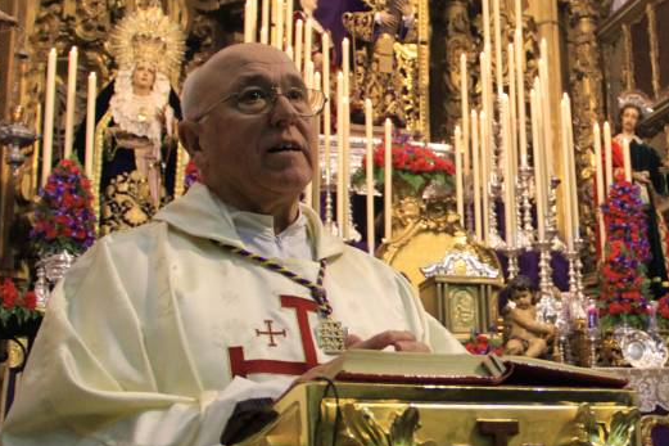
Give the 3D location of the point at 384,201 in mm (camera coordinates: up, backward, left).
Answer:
(148, -6762, -340)

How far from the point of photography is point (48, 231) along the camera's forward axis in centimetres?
583

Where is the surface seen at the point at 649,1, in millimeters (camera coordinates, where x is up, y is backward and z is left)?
(2115, -9327, -3008)

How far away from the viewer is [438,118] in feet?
32.5

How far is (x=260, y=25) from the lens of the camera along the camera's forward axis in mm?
8591

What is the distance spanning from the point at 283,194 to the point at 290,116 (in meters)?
0.19

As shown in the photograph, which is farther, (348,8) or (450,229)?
(348,8)

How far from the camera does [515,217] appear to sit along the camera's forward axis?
619cm

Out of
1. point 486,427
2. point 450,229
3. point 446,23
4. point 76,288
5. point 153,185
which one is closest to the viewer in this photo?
point 486,427

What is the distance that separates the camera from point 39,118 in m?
8.18

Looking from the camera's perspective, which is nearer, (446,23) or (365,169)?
(365,169)

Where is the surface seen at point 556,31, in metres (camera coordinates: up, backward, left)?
(1.99, -10.19, -2.30)

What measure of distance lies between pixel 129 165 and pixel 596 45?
16.2ft

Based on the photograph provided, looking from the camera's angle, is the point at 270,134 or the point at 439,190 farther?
the point at 439,190

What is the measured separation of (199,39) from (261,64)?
24.2 feet

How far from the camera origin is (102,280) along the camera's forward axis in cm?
205

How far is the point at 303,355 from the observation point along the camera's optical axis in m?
2.11

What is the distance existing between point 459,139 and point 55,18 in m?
3.75

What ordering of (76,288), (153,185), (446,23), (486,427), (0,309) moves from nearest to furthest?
(486,427) < (76,288) < (0,309) < (153,185) < (446,23)

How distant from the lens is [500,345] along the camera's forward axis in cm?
550

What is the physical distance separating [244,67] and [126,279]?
54 centimetres

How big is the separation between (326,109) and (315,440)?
6002 millimetres

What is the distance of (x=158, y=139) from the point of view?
26.4ft
